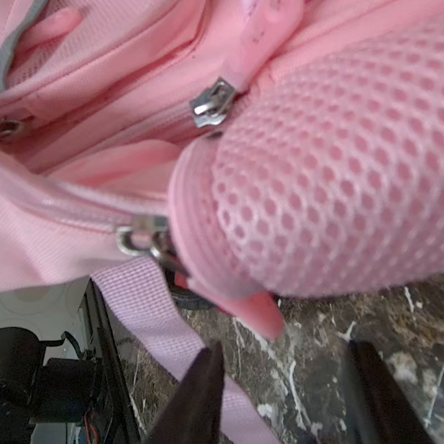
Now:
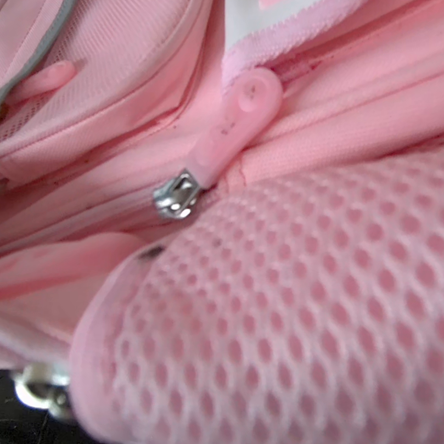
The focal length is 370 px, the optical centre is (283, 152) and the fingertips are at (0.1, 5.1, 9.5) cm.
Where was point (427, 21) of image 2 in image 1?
out of view
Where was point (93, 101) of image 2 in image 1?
[114, 35]
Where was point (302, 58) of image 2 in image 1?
out of view
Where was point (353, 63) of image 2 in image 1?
out of view
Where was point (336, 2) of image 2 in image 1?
out of view
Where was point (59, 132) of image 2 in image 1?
[85, 65]
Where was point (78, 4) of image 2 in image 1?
out of view
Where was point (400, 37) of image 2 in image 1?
out of view
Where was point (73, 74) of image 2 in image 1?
[80, 19]
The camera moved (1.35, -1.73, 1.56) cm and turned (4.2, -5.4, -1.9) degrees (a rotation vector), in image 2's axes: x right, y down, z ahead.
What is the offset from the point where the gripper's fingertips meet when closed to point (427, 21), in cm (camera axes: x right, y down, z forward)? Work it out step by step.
Match in image 1: out of view, so can't triangulate
Depth ≈ 8.5 cm
Right of the camera ≈ 3.3 cm
Down from the camera ≈ -2.8 cm
From the fingertips = (right, down, depth) - fingertips = (3.3, -2.8, 8.5) - (0.1, 5.1, 9.5) = (3.2, -7.9, -1.0) cm
Would the fingertips close on that exact spot? no
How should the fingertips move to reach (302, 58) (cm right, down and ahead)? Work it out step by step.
Match in image 1: out of view, so can't triangulate
Depth ≈ 9.7 cm
Right of the camera ≈ 0.5 cm
Down from the camera ≈ -2.3 cm
From the fingertips = (right, down, depth) - fingertips = (0.5, -2.3, 9.7) - (0.1, 5.1, 9.5) = (0.4, -7.4, 0.2) cm
Would the fingertips close on that exact spot? no
